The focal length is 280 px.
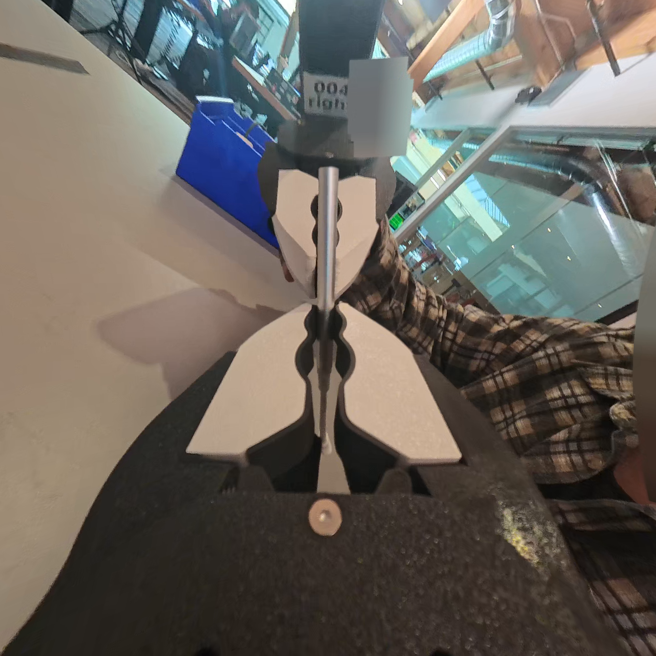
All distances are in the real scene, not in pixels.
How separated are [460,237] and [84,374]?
415.3cm

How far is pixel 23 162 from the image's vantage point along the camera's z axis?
0.762ft

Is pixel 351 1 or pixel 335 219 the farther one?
pixel 351 1

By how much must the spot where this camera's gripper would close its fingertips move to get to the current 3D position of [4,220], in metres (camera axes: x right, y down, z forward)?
(-0.224, -0.065, 0.047)

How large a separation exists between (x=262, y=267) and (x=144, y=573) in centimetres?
39.1

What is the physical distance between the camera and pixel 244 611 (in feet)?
0.129

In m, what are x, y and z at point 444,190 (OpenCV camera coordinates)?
(1.622, -1.916, 3.826)

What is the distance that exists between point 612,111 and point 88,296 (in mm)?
3735

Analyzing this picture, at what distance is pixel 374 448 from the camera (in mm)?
66

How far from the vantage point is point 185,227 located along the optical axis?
1.096 ft

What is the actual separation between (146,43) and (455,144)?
423.8 centimetres

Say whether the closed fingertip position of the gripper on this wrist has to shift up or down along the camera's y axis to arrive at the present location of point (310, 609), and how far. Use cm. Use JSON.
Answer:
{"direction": "down", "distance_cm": 5.0}

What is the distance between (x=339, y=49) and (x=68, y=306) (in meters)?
0.234

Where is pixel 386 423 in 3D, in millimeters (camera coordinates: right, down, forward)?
(15, 25, 71)

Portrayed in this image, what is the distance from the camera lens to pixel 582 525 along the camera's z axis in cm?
24.6

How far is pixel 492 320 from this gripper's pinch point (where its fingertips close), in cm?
36.4

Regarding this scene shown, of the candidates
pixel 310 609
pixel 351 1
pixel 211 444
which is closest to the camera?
pixel 310 609

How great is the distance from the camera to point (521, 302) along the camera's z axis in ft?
9.601

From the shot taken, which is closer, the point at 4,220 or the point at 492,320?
the point at 4,220

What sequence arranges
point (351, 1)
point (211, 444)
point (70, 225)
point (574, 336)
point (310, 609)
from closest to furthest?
point (310, 609), point (211, 444), point (351, 1), point (70, 225), point (574, 336)

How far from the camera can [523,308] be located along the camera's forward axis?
9.475 feet

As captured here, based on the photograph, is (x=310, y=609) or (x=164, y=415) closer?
(x=310, y=609)

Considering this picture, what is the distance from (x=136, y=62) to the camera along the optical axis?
2686 millimetres

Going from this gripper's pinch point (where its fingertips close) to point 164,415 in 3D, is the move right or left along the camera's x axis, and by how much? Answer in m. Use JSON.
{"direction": "left", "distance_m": 0.042}

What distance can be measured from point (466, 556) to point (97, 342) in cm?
22.4

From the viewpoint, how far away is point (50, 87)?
327 mm

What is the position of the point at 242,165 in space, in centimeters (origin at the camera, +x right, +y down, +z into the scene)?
(-12.1, -23.0, 39.1)
